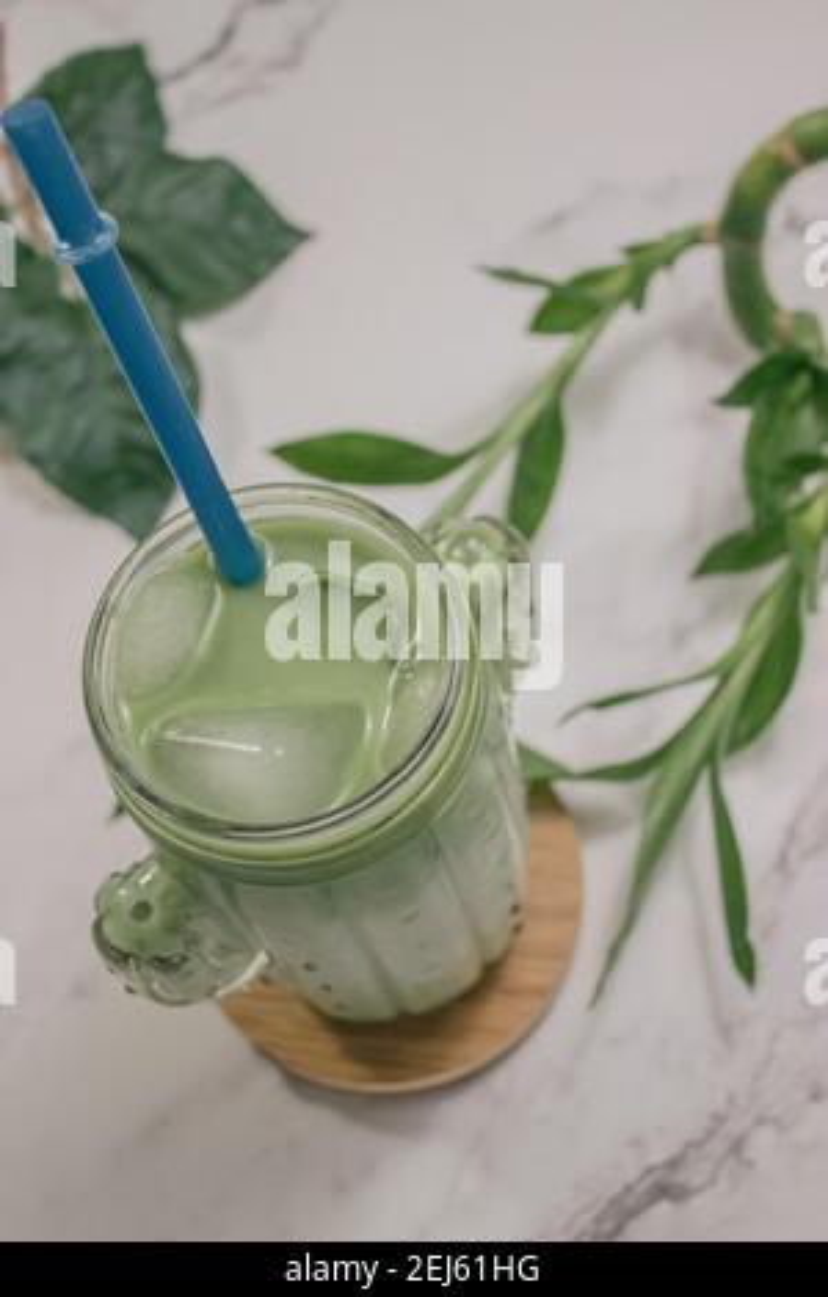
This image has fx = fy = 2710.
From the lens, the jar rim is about 57 centimeters away.
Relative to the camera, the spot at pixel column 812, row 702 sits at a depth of 69 centimeters.
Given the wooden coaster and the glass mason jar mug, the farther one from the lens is the wooden coaster.
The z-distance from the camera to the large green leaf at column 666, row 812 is 66 centimeters.
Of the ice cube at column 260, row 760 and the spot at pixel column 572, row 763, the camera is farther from the spot at pixel column 572, row 763.
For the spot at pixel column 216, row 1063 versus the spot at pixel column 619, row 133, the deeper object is the spot at pixel column 619, row 133.
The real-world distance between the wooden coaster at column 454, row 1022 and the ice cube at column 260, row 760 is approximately 13 centimeters.
